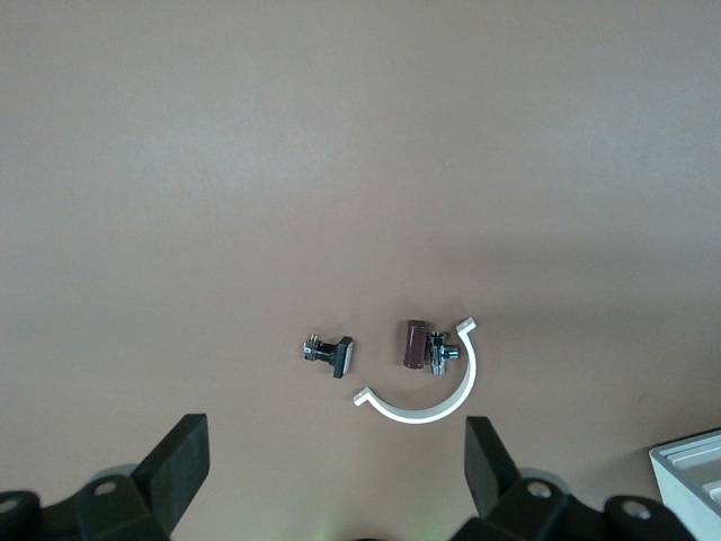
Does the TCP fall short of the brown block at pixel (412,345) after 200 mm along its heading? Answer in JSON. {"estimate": true}
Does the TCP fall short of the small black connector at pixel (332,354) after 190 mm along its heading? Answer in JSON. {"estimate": true}
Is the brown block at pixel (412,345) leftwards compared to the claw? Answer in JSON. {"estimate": false}
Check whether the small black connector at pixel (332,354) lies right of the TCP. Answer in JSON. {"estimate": false}
